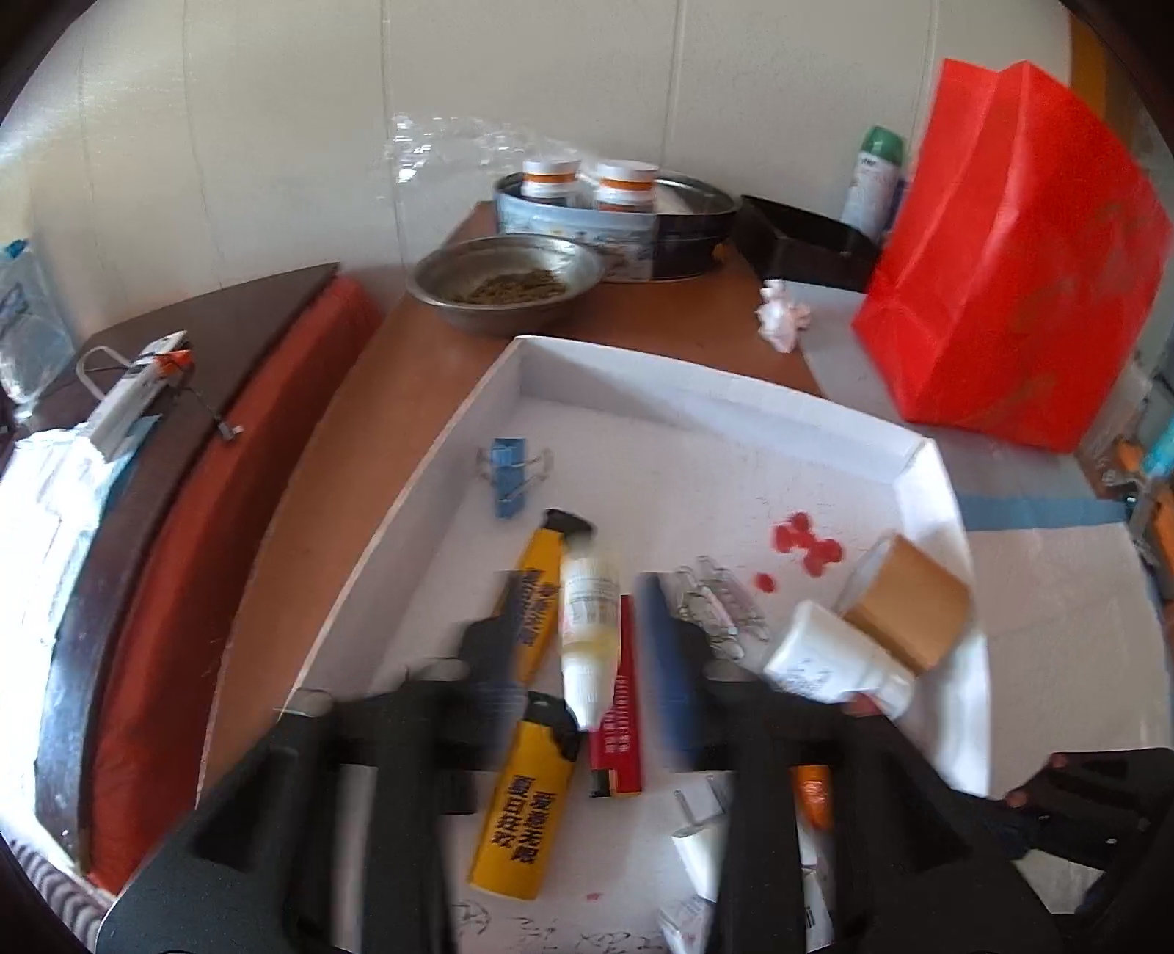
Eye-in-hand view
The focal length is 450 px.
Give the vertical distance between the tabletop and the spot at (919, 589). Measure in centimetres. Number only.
4.7
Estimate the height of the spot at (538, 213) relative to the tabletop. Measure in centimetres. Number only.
5.6
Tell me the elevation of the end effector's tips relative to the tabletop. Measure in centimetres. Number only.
5.2
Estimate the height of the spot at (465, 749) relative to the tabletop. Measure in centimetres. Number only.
9.5
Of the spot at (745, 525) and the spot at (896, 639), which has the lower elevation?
spot at (745, 525)
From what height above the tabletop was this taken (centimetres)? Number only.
17.4
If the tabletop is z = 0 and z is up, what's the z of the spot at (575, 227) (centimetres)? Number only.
4.9
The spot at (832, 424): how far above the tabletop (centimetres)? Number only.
2.9
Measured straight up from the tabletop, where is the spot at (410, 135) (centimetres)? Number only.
12.5
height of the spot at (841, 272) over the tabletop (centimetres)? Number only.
4.0
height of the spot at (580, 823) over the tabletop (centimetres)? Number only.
0.0
